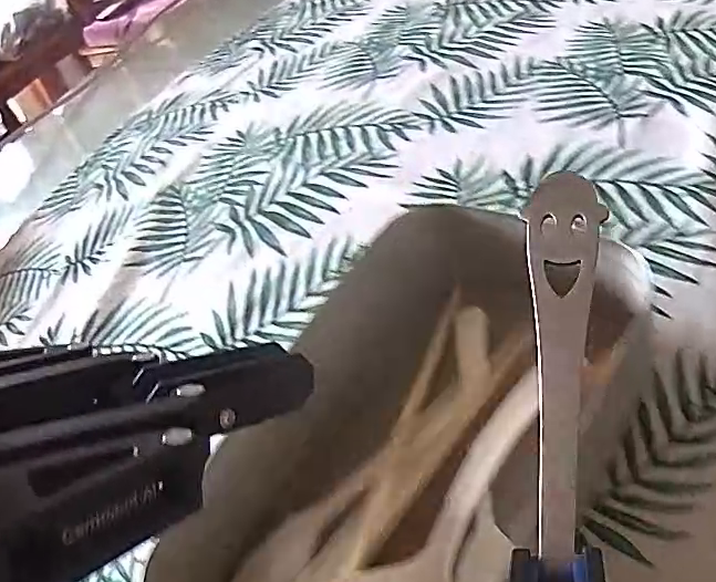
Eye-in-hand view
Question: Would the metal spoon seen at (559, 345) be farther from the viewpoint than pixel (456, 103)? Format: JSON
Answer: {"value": false}

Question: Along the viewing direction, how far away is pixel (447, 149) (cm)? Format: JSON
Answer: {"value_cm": 42}

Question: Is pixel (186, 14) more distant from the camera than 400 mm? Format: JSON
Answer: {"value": true}

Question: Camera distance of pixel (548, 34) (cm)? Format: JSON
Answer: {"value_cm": 49}

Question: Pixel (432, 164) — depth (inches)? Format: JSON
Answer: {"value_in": 16}

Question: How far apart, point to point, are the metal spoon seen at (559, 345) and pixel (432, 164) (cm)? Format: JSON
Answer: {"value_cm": 29}

